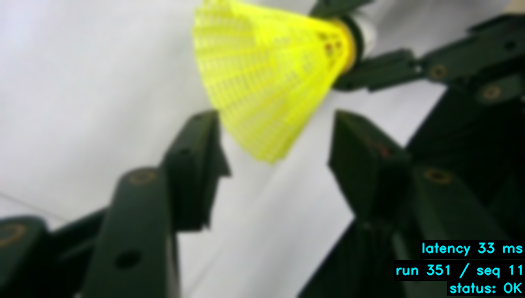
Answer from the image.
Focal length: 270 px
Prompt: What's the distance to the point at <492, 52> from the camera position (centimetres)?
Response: approx. 10.5 centimeters

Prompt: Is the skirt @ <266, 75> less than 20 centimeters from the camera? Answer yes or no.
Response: yes

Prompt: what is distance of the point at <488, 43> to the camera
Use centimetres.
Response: approx. 10.5 centimeters

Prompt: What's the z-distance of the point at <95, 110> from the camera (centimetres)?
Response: approx. 14.8 centimeters

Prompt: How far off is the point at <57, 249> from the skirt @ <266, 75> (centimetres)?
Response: approx. 8.7 centimeters

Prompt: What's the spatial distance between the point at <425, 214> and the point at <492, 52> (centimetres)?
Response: approx. 8.4 centimeters

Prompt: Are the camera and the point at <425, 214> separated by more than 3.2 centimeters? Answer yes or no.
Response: yes

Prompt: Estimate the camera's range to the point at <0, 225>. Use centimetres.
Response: approx. 6.0 centimeters

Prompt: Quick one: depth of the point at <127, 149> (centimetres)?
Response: approx. 15.8 centimeters

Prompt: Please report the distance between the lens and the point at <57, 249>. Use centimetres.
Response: approx. 6.5 centimeters

